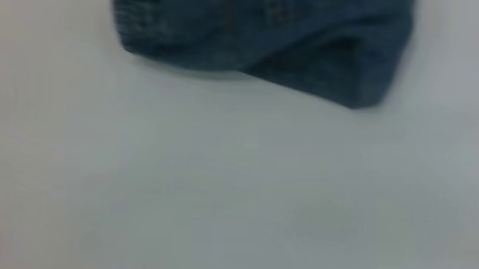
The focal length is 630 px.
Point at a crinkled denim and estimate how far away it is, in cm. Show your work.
Location: (303, 10)
Edge pixels: (115, 20), (412, 20)
Apparent size = 412 - 115 = 297 px
True size: about 28.2 cm
Depth = focal length * true size / apparent size = 630 * 28.2 / 297 = 59.8 cm
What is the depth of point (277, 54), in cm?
59.6
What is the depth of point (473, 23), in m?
0.580
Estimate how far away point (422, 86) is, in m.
0.564
